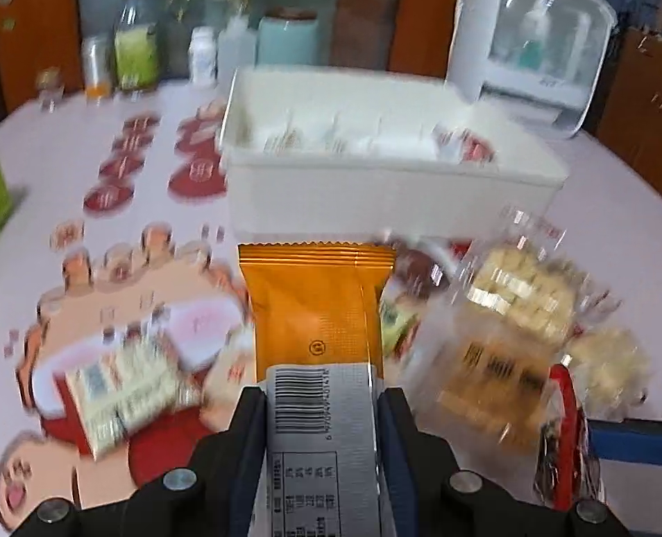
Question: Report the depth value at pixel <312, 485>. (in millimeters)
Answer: roughly 99 millimeters

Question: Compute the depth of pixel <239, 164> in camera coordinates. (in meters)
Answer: roughly 0.302 meters

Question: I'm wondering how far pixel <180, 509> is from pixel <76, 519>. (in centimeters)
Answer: roughly 2.1 centimeters

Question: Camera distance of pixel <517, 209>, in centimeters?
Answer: roughly 36.5 centimeters

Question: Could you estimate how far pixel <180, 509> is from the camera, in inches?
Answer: roughly 2.6 inches

